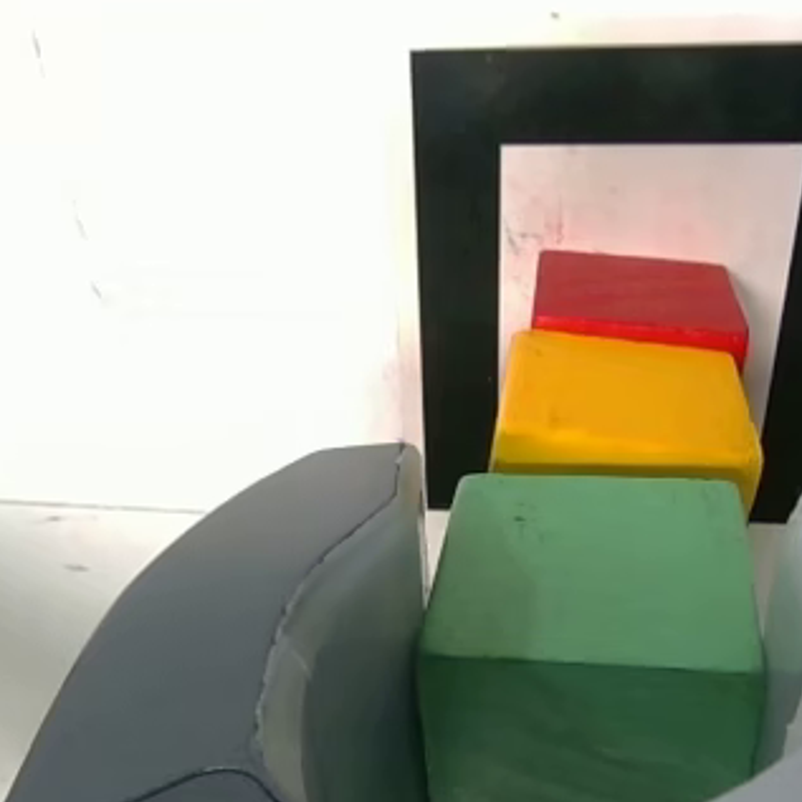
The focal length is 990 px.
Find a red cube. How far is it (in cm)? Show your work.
Location: (659, 302)
Endpoints: (538, 279), (744, 319)
Size in pixels = √((744 − 538)² + (319 − 279)²) = 210 px
Physical size ≈ 4.1 cm
Depth = focal length × physical size ÷ size in pixels = 990 × 4.1 ÷ 210 = 19.3 cm
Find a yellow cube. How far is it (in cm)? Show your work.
Location: (603, 406)
Endpoints: (501, 396), (754, 434)
Size in pixels = √((754 − 501)² + (434 − 396)²) = 256 px
Physical size ≈ 4.0 cm
Depth = focal length × physical size ÷ size in pixels = 990 × 4.0 ÷ 256 = 15.5 cm
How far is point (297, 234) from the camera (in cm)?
21.9
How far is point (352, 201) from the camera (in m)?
0.21
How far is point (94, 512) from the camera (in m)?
0.27
